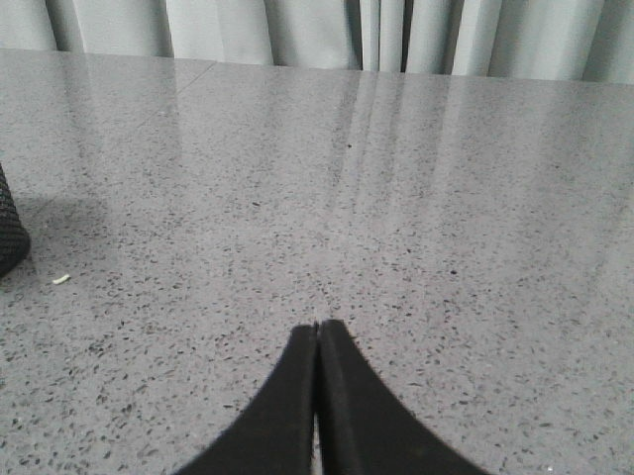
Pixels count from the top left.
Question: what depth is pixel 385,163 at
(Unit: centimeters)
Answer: ~36.6 cm

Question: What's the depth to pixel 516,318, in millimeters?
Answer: ~222 mm

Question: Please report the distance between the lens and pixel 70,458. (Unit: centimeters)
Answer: ~15.7 cm

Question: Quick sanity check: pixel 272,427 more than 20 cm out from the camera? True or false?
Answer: False

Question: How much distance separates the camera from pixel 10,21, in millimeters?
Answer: ~626 mm

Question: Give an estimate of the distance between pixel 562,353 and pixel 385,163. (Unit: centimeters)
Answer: ~19.8 cm

